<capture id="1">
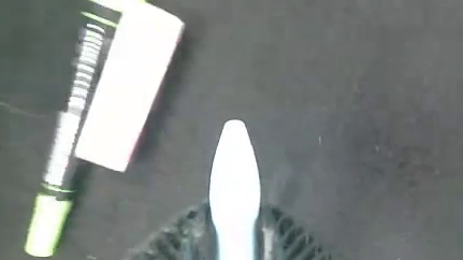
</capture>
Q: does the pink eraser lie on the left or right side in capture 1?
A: left
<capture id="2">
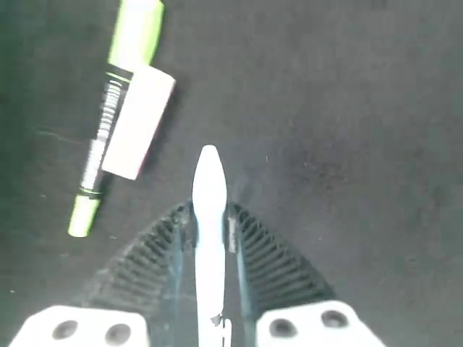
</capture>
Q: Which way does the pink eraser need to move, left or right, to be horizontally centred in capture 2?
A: right
